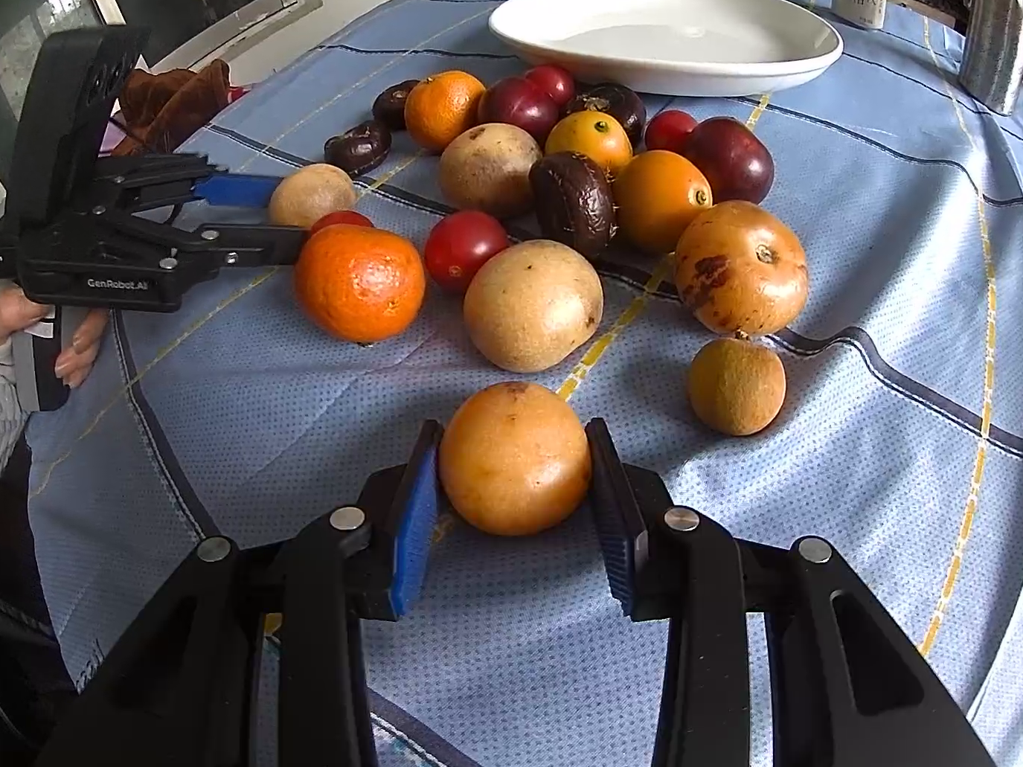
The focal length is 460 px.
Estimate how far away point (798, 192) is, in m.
0.177
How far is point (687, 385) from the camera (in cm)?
12.7
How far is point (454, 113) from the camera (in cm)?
21.5
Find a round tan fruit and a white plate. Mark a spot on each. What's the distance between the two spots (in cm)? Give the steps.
Round tan fruit: pixel (515, 463), depth ≈ 9.8 cm
White plate: pixel (647, 33), depth ≈ 30.4 cm
Gap in the image plane ≈ 27.8 cm
Depth gap = 30.4 - 9.8 = 20.6 cm
Distance = sqrt(gap in the image plane^2 + depth gap^2) = sqrt(27.8^2 + 20.6^2) = 34.6 cm
